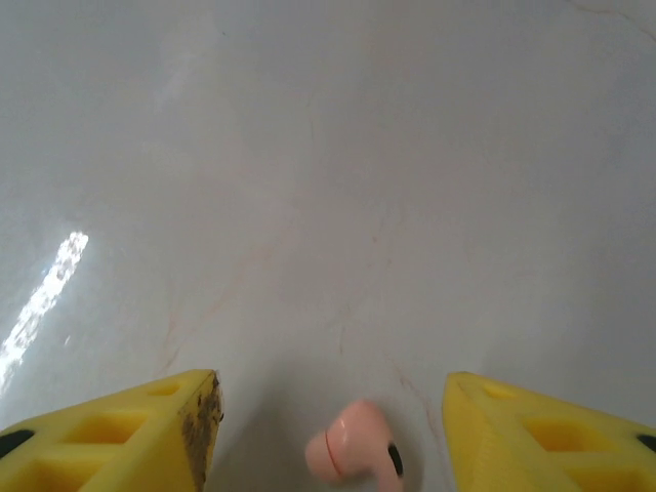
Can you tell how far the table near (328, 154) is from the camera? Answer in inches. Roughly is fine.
~5 inches
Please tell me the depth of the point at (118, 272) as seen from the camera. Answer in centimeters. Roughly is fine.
~12 centimeters
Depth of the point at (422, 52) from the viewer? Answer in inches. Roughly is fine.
~6 inches
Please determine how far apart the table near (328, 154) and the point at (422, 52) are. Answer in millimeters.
~61 millimeters
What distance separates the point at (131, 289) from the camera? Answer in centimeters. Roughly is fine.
~11 centimeters
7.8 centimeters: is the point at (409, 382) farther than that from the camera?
Yes
